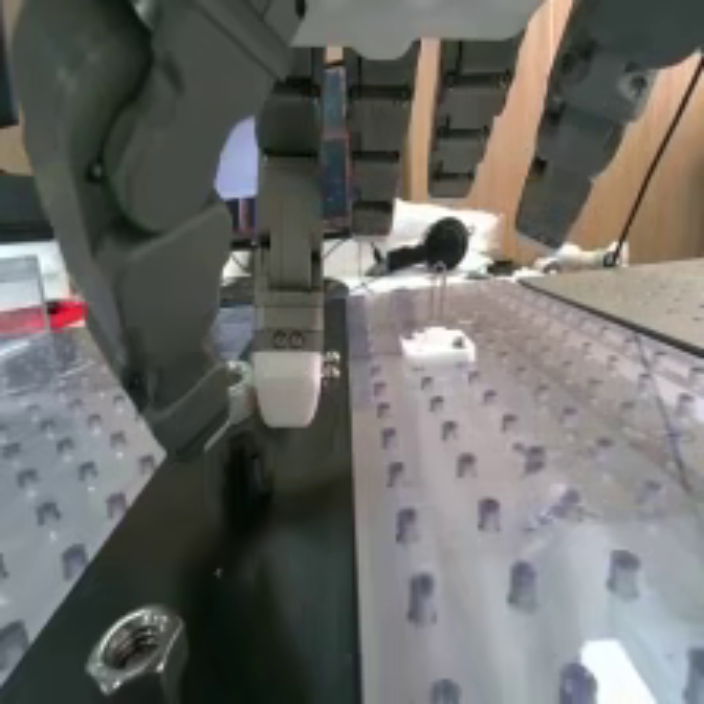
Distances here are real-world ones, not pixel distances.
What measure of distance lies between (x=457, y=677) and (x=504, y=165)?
2.751m

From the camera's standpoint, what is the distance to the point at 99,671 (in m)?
0.064

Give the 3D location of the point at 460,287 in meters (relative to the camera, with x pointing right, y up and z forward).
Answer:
(0.110, 0.050, 0.455)

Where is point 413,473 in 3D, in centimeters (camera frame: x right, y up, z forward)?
(1.9, -3.2, 14.8)

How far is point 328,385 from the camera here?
0.677 feet

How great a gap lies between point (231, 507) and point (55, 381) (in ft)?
0.777

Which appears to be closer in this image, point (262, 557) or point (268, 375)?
point (262, 557)

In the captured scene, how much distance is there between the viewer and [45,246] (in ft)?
4.144

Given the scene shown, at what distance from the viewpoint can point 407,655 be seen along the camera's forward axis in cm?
8.8

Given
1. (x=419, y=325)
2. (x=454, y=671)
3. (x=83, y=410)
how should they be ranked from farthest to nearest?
(x=419, y=325) > (x=83, y=410) > (x=454, y=671)

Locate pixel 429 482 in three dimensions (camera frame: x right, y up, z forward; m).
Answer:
(0.024, -0.033, 0.142)

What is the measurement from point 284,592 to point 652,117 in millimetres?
3303

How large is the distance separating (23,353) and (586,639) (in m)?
0.455

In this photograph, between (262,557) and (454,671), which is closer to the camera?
(454,671)

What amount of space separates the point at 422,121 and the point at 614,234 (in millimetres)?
1348

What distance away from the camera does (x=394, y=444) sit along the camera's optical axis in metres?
0.167

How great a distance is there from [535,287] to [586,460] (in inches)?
11.91

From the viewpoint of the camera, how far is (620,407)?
0.577 feet

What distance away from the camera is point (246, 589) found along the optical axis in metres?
0.098

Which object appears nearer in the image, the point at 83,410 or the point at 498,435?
the point at 498,435

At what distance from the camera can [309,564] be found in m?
0.103

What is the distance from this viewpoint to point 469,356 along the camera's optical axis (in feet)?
0.792

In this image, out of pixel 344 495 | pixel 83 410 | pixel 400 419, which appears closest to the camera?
pixel 344 495
